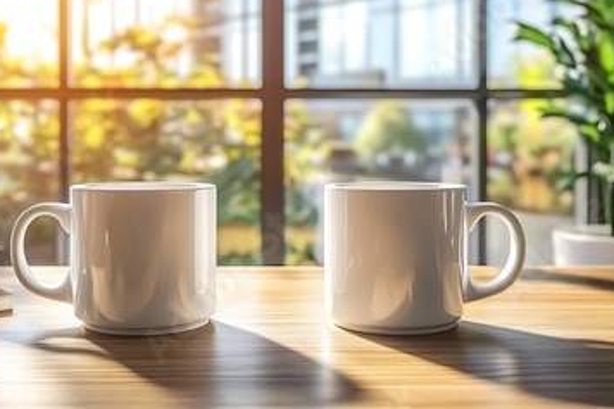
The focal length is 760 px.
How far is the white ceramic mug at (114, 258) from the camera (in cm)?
59.6
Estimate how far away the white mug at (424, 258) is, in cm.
60.1
